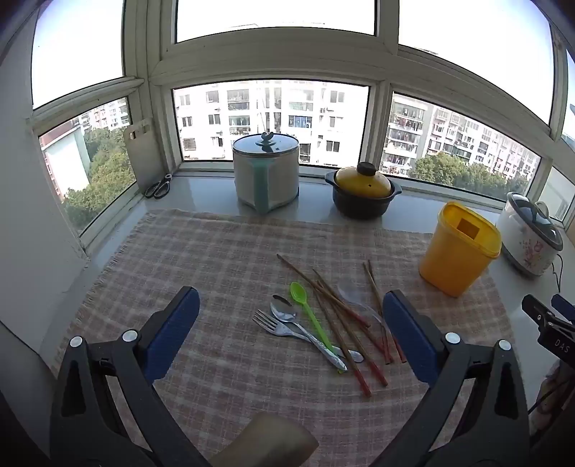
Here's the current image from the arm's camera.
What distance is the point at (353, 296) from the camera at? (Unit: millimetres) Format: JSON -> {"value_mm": 357}
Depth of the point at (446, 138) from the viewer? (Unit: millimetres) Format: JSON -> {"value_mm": 551}
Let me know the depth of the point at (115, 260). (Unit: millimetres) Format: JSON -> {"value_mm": 395}
